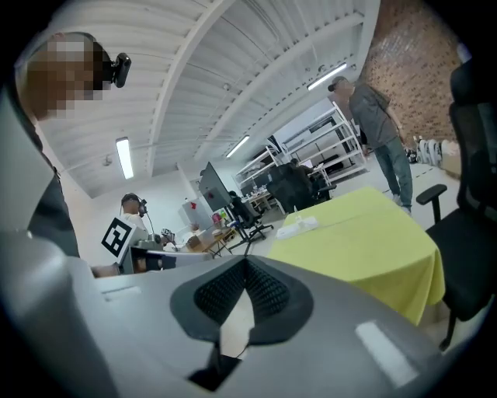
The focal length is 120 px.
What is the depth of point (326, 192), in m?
1.207
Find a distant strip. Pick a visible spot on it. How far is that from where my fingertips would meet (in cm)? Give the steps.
Where the fingertips would meet: at (240, 251), depth ≈ 10.7 cm
Distant strip: at (299, 225), depth ≈ 53.0 cm
Forward = object depth - fingertip depth = 53.0 - 10.7 = 42.3 cm
Right of the fingertips ≈ 25.7 cm
Down from the fingertips ≈ 8.7 cm
Total distance = √(forward² + right² + down²) = √(42.3² + 25.7² + 8.7²) = 50.3 cm
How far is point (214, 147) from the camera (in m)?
3.689
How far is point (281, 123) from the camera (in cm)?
357.0
